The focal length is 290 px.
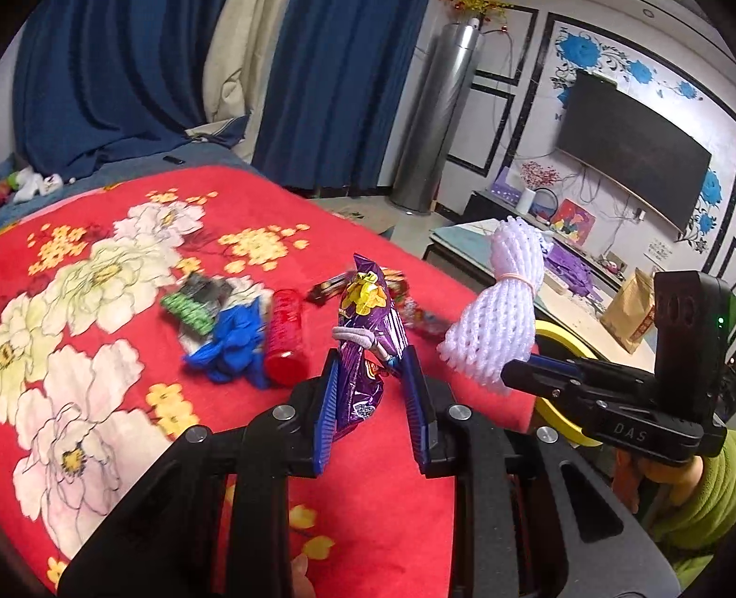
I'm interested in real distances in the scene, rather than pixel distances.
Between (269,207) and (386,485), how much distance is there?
41.2 centimetres

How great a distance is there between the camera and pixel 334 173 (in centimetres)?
206.6

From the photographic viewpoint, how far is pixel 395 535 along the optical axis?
0.415 feet

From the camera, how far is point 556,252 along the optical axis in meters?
1.054

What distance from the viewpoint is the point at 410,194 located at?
2388 millimetres

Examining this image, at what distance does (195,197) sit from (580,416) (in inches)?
21.23

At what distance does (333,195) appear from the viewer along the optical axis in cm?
224.1

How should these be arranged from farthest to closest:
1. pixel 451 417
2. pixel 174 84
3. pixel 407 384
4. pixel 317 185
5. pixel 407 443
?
pixel 317 185
pixel 174 84
pixel 407 443
pixel 407 384
pixel 451 417

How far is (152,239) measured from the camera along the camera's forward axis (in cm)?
28.1

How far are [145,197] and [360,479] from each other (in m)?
0.495

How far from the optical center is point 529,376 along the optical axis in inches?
6.10

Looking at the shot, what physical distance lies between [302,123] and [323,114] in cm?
16.4

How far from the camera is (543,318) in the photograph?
75.6cm

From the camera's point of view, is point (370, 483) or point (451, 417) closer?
point (451, 417)

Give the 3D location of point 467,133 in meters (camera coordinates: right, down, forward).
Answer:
(0.875, -1.441, 2.137)

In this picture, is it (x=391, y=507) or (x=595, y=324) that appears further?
(x=595, y=324)

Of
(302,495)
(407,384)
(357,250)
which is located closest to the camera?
(407,384)

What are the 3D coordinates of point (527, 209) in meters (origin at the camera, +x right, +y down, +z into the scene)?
(1.184, -0.657, 1.838)

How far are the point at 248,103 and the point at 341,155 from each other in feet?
2.967

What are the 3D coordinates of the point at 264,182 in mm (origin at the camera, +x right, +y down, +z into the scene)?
(-202, -224, 506)

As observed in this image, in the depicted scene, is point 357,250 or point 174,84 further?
point 174,84

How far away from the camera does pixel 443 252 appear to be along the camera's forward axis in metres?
0.945

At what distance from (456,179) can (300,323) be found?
2.596m
